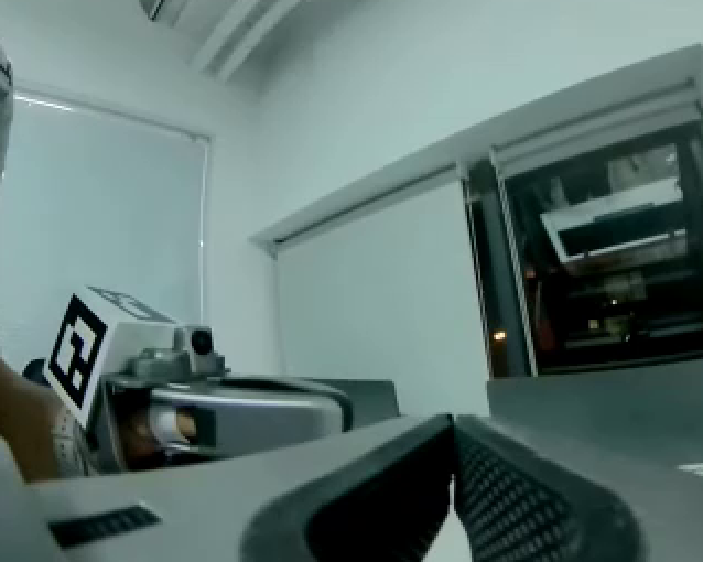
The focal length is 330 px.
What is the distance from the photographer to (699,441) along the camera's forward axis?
42.7 cm

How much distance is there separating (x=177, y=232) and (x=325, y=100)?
102.7 centimetres

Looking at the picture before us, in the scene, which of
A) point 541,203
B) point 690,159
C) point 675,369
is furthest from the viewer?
point 541,203

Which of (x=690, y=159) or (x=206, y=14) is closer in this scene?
(x=690, y=159)

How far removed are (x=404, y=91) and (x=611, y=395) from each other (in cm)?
122.4

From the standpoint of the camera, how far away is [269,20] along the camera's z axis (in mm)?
1518

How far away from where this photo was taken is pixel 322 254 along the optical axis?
1704 mm

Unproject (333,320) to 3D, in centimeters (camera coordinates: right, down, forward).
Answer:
(-8.5, 18.7, 161.5)

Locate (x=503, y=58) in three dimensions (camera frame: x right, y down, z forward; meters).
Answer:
(0.448, -0.722, 0.847)

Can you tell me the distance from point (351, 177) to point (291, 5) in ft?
3.353

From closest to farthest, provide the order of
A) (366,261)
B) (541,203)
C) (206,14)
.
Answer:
(541,203) → (366,261) → (206,14)

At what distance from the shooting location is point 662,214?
0.755 m

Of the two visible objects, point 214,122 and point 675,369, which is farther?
point 214,122

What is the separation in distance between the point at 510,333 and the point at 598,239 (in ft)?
1.527

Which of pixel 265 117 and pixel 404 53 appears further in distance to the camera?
pixel 265 117

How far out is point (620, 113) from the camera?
2.352ft

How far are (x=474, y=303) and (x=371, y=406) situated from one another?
0.520 m

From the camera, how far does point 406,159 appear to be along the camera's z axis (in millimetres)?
1148

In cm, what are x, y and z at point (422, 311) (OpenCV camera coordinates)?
(26.1, 12.0, 124.1)

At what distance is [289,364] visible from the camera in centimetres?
189.3

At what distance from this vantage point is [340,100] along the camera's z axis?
1.444 m

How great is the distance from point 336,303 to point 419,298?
0.489m

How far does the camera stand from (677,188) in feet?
2.319
